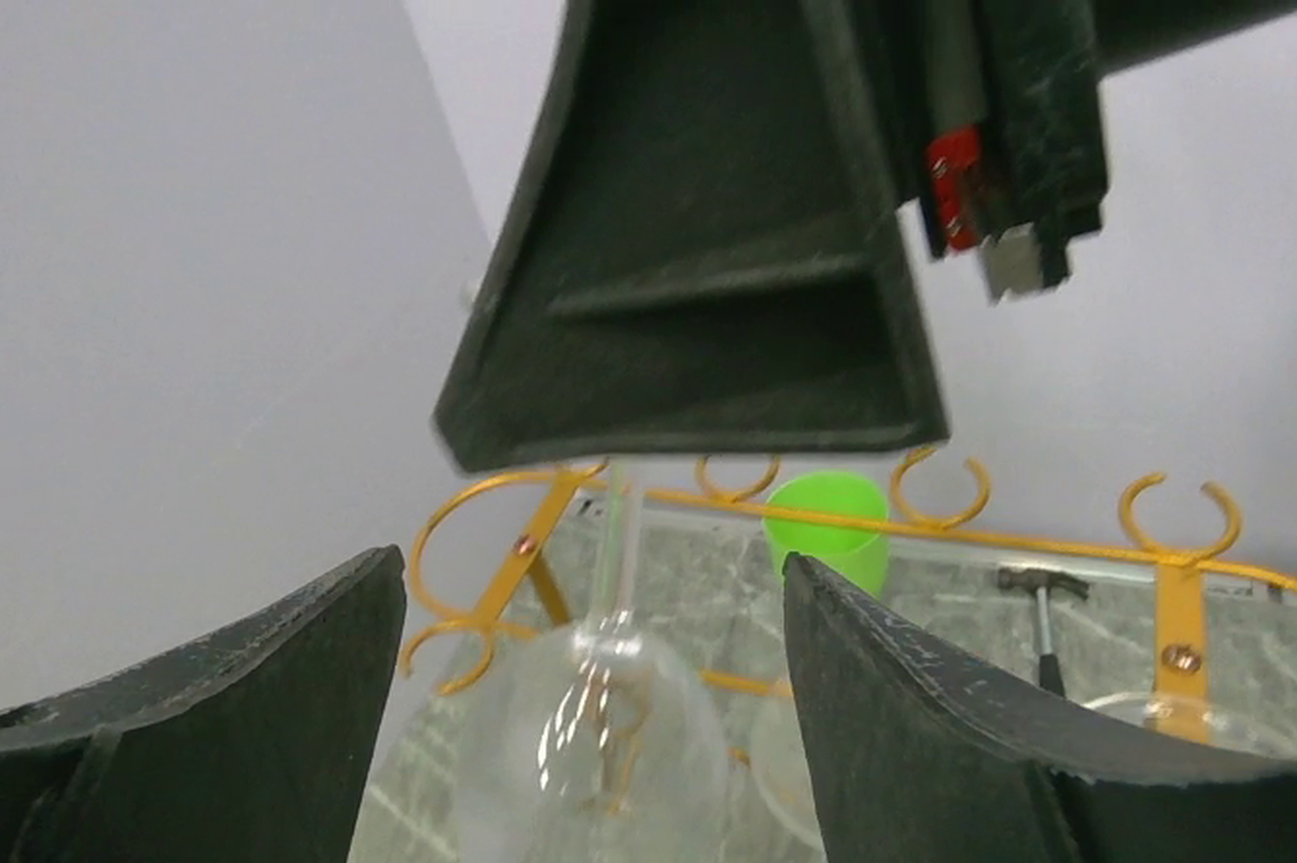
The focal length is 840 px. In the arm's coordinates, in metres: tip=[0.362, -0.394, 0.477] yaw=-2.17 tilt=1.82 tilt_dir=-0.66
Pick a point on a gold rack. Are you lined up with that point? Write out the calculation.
Gold rack: pixel (1177, 565)
Where the gripper would land if it went straight down: (590, 567)
Error right in the picture ≈ 0.157 m
Error up in the picture ≈ 0.086 m
Picture right, in the arm's axes = (cos(yaw), sin(yaw)) = (cos(-2.17), sin(-2.17)) = (-0.564, -0.826)
Picture up, in the arm's axes = (-sin(yaw), cos(yaw)) = (0.826, -0.564)
Move = error right · picture right + error up · picture up = 0.157 · (-0.564, -0.826) + 0.086 · (0.826, -0.564) = (-0.018, -0.178) m
New position = tip + move = (0.362, -0.394) + (-0.018, -0.178) = (0.344, -0.572) m
Length of the move = √((-0.018)² + (-0.178)²) = 0.179 m
Lined up (within 0.02 m)? 0.179 ≥ 0.02, so no
